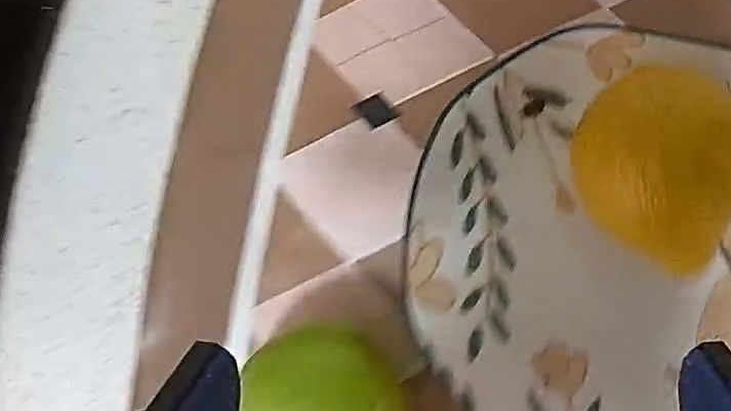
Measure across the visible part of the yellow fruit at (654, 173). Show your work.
Real size ≈ 5.9 cm
Opposite edges: (614, 238), (715, 77)
Size in pixels = sqrt((715 - 614)^2 + (238 - 77)^2) = 190 px
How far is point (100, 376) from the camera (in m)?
0.231
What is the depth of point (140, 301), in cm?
23.6
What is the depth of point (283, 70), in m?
0.251
